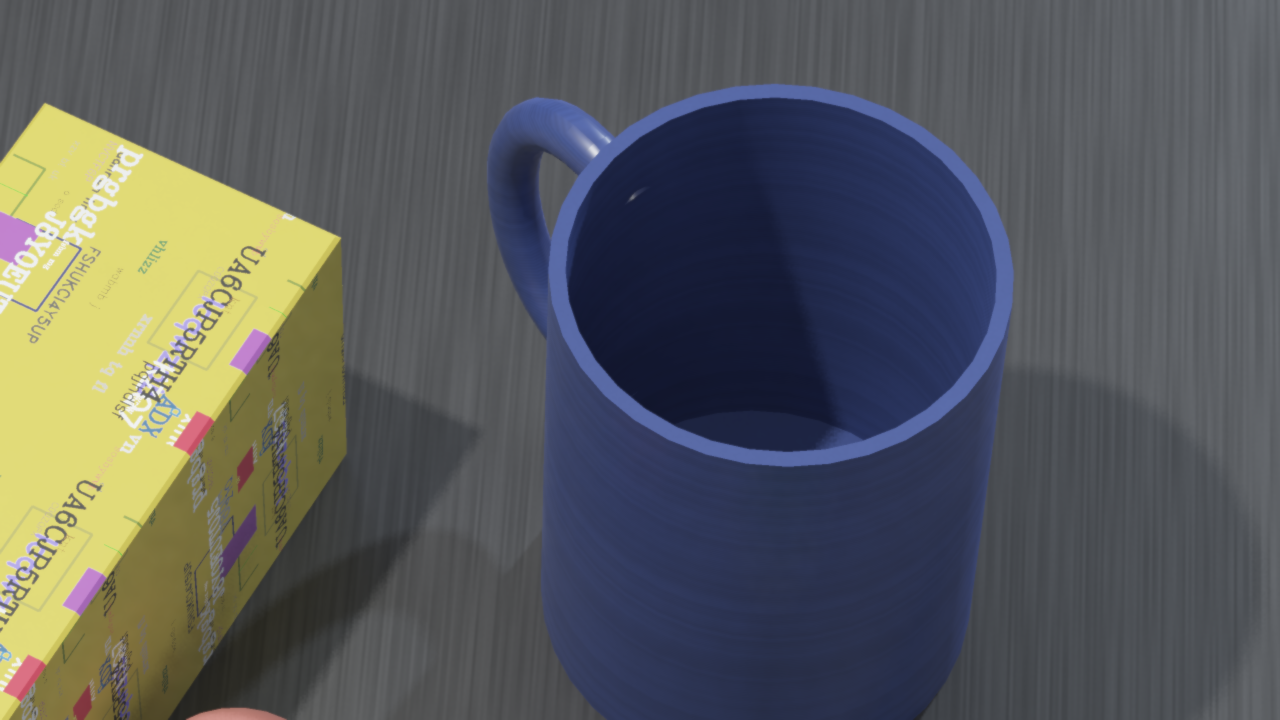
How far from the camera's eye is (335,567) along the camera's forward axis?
45.14 inches

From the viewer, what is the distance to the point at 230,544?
111.6cm

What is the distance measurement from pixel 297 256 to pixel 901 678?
137 mm

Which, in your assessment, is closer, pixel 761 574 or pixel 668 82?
pixel 761 574

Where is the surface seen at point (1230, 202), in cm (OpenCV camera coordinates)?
(11.8, -3.2, 120.0)

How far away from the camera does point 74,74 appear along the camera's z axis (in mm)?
1210

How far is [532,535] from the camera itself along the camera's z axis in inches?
45.34

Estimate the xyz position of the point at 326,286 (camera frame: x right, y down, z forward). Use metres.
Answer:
(-0.058, -0.014, 1.104)

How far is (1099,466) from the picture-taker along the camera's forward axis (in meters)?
1.16

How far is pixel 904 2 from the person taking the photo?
1.23 meters

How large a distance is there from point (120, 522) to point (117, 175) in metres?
0.08

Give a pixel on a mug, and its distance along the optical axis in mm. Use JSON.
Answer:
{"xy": [768, 340], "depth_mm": 1144}

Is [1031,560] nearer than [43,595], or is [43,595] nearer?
[43,595]

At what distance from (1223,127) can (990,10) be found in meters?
0.05

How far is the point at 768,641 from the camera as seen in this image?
3.555 feet

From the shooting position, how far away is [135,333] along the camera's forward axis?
1.09 meters

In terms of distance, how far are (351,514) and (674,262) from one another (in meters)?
0.09
